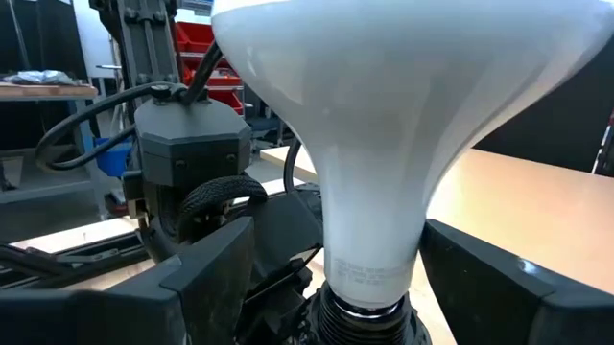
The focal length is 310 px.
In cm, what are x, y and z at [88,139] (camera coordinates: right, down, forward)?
(-143.8, -22.6, 200.5)

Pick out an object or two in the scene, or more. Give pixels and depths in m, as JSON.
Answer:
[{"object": "lightbulb", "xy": [383, 144], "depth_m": 0.073}]

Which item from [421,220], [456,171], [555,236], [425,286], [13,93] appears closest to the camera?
[421,220]

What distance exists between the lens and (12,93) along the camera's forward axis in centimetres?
154.8

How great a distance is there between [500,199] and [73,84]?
2.15 meters

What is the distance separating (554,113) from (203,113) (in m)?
1.25

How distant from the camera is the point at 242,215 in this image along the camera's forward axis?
15.1 cm

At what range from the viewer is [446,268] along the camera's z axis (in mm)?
88

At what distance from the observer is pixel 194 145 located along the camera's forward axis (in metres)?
0.16

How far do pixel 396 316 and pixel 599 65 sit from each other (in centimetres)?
122.9

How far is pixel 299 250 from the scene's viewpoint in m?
0.14

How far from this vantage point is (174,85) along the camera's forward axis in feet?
0.64

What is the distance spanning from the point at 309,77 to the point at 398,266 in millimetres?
68

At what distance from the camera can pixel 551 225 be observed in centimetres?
63.3

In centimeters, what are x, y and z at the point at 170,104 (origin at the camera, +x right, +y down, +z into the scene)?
(-8.1, -4.1, 18.1)

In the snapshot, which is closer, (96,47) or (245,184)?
(245,184)

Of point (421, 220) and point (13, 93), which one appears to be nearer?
point (421, 220)

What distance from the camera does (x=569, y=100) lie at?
995 millimetres
